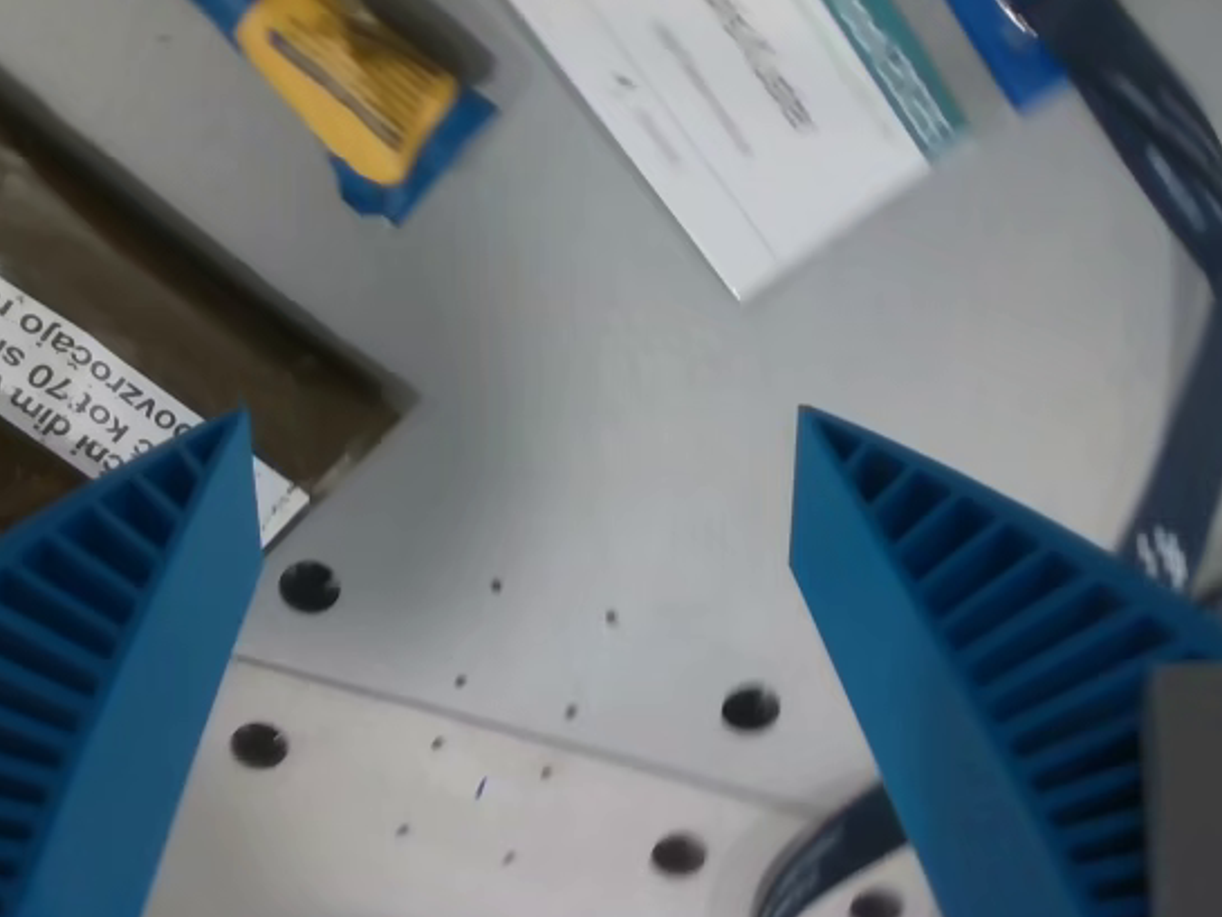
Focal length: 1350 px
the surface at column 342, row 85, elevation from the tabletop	0.032 m.
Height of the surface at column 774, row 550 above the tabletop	0.000 m.
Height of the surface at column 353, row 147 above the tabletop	0.030 m.
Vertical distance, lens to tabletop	0.342 m.
